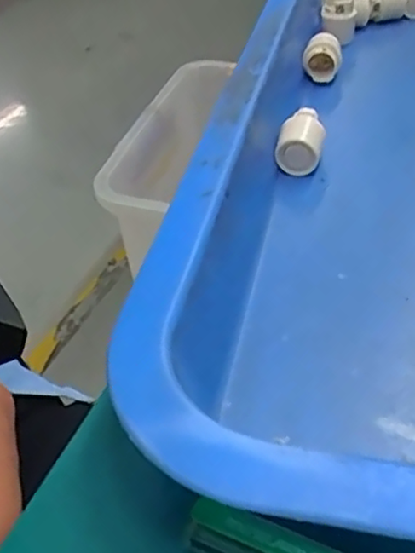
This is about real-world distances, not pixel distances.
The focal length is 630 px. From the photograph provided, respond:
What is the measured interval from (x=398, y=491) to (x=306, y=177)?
0.18 meters

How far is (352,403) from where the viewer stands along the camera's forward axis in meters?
0.19

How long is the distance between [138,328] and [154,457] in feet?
0.13

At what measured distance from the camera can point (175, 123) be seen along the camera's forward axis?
120.9 cm

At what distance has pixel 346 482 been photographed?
13.3cm

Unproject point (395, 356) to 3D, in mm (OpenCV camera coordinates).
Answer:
(61, 26, 201)

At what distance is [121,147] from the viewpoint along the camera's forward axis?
1.03 m

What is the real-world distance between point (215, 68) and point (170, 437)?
112.6 cm

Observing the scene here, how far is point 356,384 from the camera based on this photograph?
0.19m

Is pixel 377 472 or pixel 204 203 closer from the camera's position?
pixel 377 472

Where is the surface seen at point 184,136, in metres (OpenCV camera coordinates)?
(-0.043, -0.266, 1.212)

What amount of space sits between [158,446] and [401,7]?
1.243 feet

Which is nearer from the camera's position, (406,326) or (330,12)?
(406,326)

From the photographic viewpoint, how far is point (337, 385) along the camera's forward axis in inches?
7.65

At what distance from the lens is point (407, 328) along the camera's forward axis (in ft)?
0.69

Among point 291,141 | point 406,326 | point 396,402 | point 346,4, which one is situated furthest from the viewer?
point 346,4

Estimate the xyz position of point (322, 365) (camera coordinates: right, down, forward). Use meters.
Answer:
(0.037, 0.029, 0.200)

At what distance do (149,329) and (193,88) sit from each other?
3.593 feet

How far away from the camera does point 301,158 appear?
0.923ft

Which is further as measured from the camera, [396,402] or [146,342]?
[396,402]

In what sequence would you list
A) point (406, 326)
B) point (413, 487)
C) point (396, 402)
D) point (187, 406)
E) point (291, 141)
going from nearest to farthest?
point (413, 487) → point (187, 406) → point (396, 402) → point (406, 326) → point (291, 141)

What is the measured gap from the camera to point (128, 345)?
166 mm
